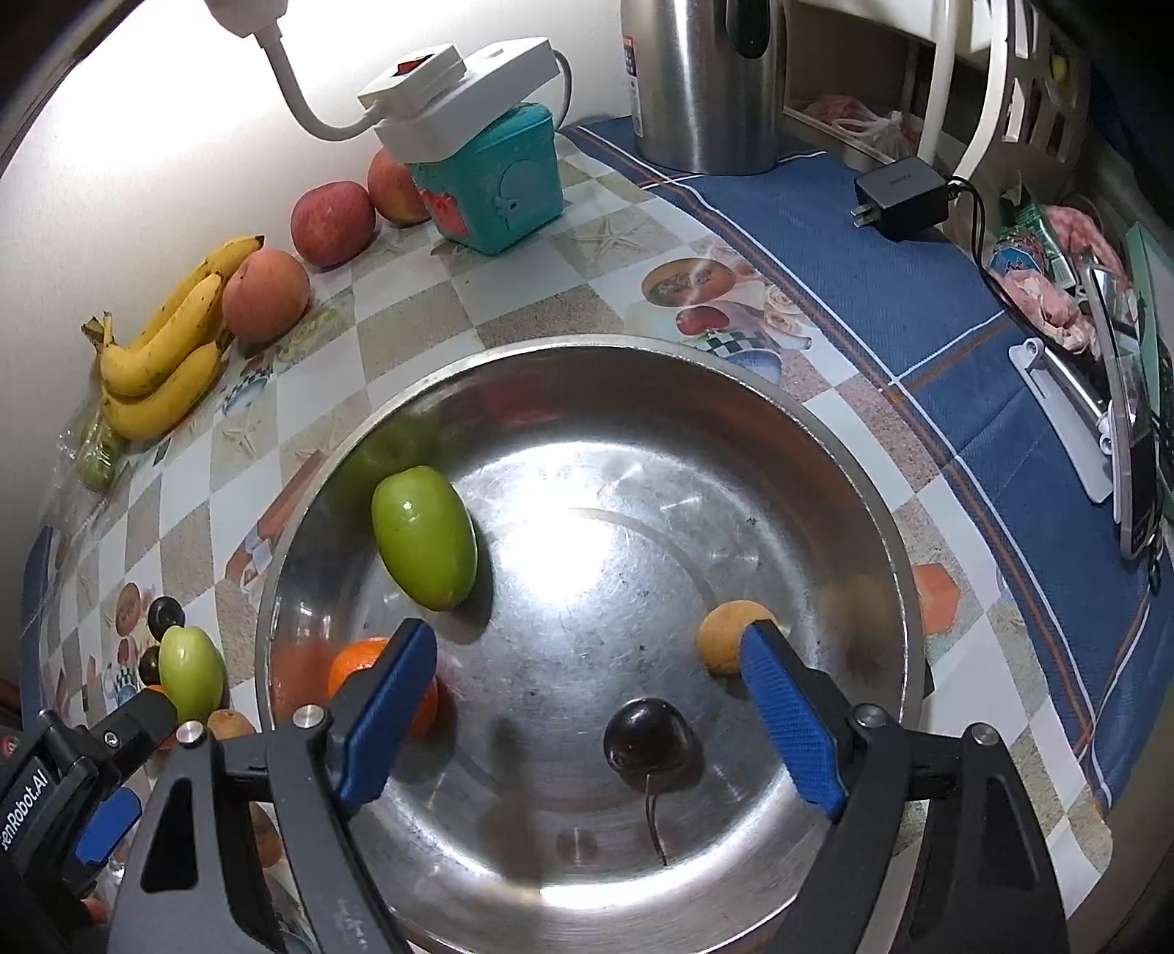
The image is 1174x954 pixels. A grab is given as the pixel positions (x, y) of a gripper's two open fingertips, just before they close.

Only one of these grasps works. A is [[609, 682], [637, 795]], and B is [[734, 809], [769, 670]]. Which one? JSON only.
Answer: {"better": "A", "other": "misses"}

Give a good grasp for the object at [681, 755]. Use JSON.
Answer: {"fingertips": [[575, 732], [723, 730]]}

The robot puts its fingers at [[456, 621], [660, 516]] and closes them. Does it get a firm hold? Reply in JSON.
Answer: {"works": false, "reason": "finger_hits_object"}

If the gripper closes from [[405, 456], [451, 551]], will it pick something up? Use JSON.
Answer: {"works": false, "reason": "finger_hits_object"}

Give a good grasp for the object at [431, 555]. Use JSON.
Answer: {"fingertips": [[379, 574], [508, 524]]}

